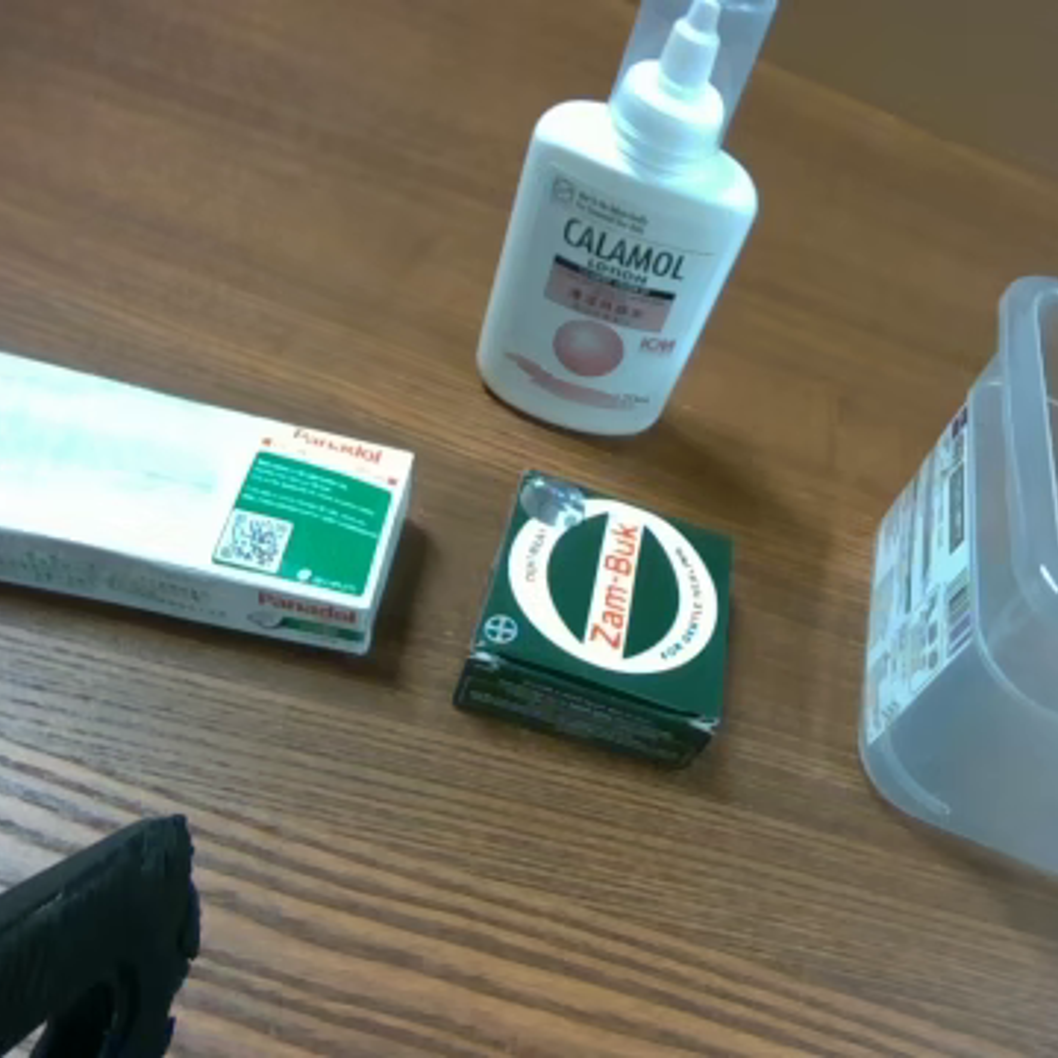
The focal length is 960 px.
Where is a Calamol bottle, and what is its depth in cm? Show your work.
Location: (636, 201)
Opposite edges: (520, 182), (742, 241)
Size in pixels = √((742 − 520)² + (241 − 182)²) = 230 px
Actual size ≈ 6.1 cm
Depth = focal length × actual size / size in pixels = 960 × 6.1 / 230 = 25.5 cm
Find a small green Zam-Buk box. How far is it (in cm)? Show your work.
Location: (595, 650)
Opposite edges: (490, 588), (724, 658)
Size in pixels = √((724 − 490)² + (658 − 588)²) = 244 px
Actual size ≈ 6.0 cm
Depth = focal length × actual size / size in pixels = 960 × 6.0 / 244 = 23.6 cm
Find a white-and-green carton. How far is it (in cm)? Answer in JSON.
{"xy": [22, 471], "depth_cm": 20.8}
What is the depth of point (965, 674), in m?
0.21
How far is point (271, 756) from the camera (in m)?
0.21
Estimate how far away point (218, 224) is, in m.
0.32
